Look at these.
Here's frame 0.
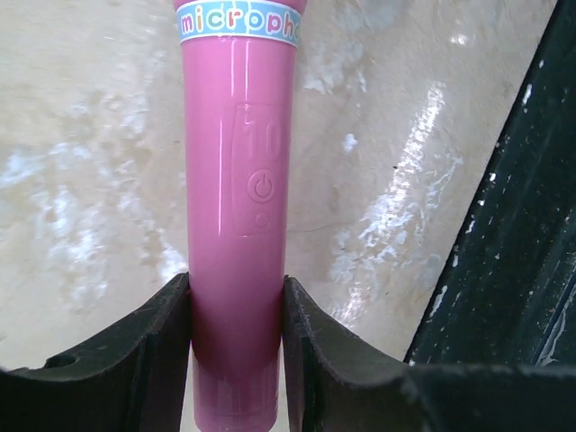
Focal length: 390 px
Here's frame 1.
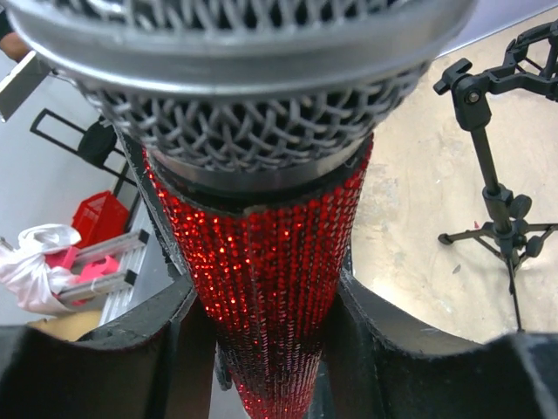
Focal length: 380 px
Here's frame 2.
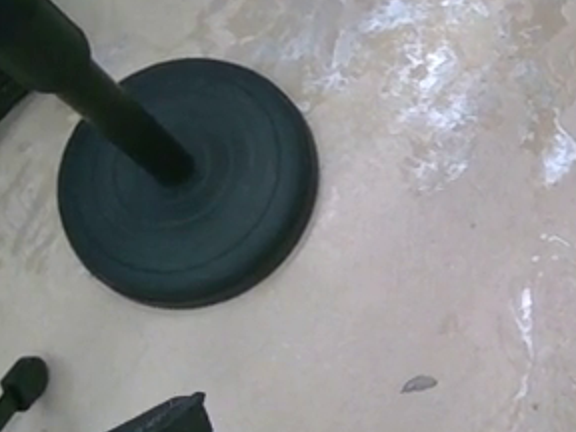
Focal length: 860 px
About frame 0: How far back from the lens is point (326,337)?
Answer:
8.7 centimeters
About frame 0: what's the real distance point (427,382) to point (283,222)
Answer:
9.5 centimeters
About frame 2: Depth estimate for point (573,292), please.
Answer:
32.8 centimeters
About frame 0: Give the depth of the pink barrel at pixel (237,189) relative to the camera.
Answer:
11.4 centimeters
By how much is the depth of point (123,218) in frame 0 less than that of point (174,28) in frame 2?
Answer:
21.4 centimeters
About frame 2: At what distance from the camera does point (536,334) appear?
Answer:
32.7 centimeters
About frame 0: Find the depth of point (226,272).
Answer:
12.0 centimeters
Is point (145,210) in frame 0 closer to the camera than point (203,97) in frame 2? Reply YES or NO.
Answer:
YES
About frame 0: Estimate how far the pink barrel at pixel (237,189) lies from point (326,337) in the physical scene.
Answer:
5.0 centimeters
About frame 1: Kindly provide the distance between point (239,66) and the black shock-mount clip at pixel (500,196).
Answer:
34.6 centimeters
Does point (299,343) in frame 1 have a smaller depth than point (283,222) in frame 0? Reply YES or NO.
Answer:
YES
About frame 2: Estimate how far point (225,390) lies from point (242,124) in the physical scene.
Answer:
11.0 centimeters
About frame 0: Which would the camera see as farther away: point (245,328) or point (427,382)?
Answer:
point (245,328)
